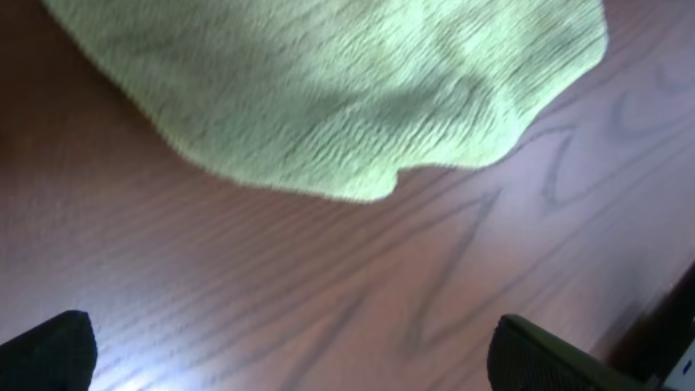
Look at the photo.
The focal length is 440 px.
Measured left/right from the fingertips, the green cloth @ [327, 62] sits 0.018 m right.
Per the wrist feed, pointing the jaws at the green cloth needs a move up.
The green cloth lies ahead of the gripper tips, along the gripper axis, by 0.121 m.
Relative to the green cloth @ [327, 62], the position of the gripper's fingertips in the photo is lower.
